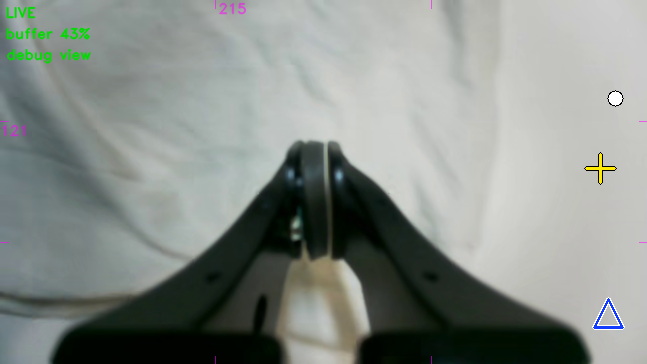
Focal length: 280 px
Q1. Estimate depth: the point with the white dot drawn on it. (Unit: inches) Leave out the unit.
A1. 7.9

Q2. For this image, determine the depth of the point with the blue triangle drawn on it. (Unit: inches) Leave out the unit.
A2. 7.8

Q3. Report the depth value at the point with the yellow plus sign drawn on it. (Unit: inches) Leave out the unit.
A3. 7.8

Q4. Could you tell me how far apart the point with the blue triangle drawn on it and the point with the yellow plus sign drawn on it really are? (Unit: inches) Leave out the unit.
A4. 4.2

